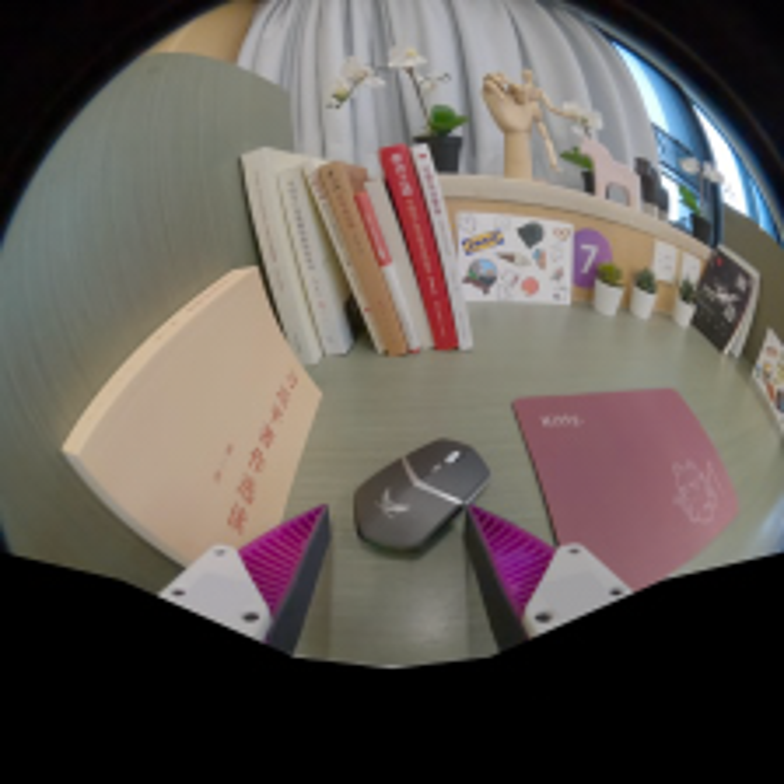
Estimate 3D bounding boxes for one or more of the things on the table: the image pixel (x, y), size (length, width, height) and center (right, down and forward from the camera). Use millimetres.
- black computer mouse: [421, 491]; [95, 56, 30]; [21, 73, 202] mm

